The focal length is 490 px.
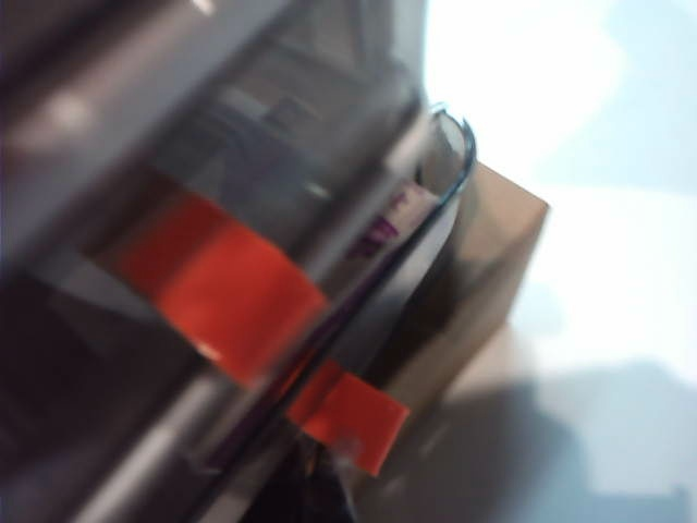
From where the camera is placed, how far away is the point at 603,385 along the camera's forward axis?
21.6 cm

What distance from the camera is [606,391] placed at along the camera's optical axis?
0.215 m

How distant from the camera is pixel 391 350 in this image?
14.4cm

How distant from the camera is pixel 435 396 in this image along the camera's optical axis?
21.0 centimetres

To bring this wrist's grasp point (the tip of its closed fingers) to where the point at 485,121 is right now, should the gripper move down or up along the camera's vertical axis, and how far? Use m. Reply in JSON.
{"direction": "up", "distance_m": 0.122}

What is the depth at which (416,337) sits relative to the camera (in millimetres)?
143

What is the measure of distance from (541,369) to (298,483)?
16.8 cm

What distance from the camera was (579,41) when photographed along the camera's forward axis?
1.048 feet

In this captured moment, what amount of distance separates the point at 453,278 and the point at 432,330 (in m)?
0.017

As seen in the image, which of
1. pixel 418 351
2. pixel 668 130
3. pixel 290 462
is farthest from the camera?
pixel 668 130

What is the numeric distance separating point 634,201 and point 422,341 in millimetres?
180

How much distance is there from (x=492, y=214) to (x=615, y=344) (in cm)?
11.3

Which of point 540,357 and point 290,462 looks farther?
point 540,357

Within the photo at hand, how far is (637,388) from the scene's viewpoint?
0.702 ft

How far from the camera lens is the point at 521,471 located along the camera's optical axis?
0.668 feet

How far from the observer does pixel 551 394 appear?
21.7cm

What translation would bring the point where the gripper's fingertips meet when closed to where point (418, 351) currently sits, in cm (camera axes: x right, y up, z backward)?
(2.7, 1.2, -4.8)

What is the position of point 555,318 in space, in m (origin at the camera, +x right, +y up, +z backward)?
(0.093, -0.026, -0.233)

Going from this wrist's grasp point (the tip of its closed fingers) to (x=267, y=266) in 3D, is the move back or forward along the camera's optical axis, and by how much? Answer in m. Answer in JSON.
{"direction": "back", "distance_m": 0.023}

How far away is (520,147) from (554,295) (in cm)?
9.3

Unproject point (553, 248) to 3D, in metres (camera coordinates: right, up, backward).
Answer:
(0.099, 0.007, -0.250)

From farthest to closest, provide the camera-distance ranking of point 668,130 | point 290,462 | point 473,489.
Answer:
point 668,130 > point 473,489 > point 290,462

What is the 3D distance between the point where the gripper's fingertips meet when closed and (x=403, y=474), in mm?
127

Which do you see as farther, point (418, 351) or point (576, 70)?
point (576, 70)

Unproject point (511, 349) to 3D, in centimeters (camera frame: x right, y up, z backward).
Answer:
(7.1, -4.0, -22.8)

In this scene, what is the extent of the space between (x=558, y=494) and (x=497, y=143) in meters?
0.184

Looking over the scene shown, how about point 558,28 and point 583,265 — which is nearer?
point 583,265
